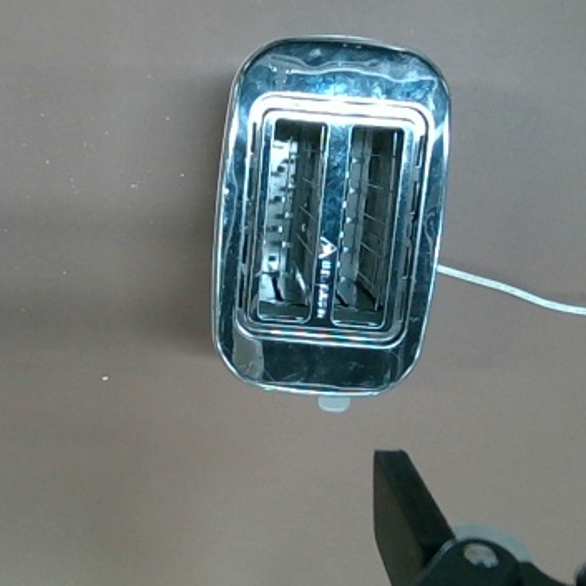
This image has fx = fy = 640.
<question>For alignment with the toaster at (336, 236), is a rightward move of the end effector required? Return a boolean.</question>
<answer>True</answer>
<question>How far is it, along the gripper's heading, from the fingertips to the toaster at (336, 236) in inches?</question>
<answer>Around 10.9 in.</answer>
<question>Up or down, and how much, to bring the fingers in line with the toaster at (336, 236) in the wrist camera picture in inches?</question>
<answer>0.9 in up.</answer>
